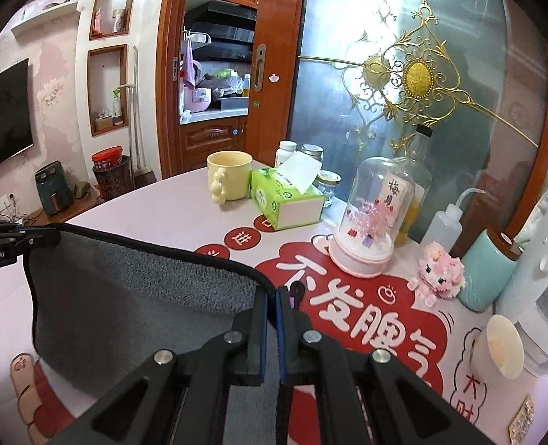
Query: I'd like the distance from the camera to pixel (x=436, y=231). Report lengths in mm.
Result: Close to 320mm.
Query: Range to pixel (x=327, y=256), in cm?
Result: Looks like 35.9cm.
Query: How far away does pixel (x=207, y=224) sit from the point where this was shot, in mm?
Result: 395mm from the camera.
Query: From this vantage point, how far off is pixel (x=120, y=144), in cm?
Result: I'd estimate 121.8cm.
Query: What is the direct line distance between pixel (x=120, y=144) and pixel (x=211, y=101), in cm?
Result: Close to 69.9cm.
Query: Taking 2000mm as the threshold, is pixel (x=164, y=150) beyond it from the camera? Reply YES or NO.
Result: NO
